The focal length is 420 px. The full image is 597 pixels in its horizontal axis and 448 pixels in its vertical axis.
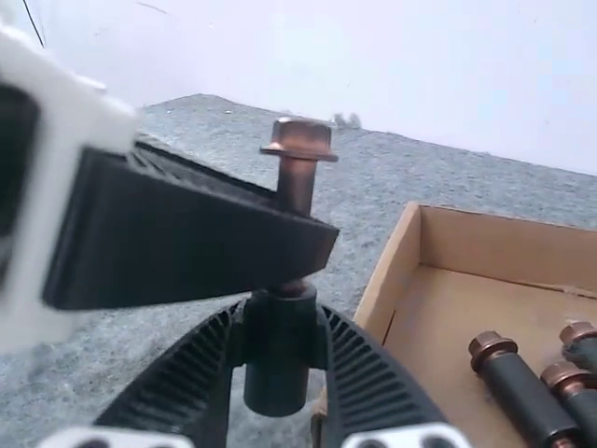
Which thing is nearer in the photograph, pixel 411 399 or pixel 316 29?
pixel 411 399

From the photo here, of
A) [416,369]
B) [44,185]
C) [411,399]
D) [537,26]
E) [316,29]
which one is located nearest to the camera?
[44,185]

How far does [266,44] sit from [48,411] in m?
0.445

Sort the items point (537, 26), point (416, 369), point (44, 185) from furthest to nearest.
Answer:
1. point (537, 26)
2. point (416, 369)
3. point (44, 185)

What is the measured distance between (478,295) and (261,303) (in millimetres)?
155

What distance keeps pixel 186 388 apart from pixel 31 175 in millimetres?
52

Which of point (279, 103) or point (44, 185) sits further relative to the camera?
point (279, 103)

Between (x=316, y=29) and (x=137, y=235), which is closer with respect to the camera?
(x=137, y=235)

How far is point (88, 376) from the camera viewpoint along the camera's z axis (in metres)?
0.190

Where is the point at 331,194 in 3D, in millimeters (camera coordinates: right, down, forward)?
(29, -21, 329)

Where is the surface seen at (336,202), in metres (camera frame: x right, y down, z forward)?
(0.031, -0.014, 0.318)

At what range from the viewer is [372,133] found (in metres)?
0.442

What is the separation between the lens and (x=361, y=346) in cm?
10.4

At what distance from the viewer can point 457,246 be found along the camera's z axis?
23.3 centimetres

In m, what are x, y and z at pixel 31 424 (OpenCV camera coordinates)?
(-0.107, 0.082, 0.170)

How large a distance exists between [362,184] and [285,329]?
9.56 inches

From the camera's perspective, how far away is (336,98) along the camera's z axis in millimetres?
474

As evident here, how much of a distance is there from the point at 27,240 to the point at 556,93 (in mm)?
388

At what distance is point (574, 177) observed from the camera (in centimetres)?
33.6

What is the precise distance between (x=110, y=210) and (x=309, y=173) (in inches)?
2.31

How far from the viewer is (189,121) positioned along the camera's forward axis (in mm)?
499

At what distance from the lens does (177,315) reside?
22.1 cm

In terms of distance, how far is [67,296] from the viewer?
0.220ft
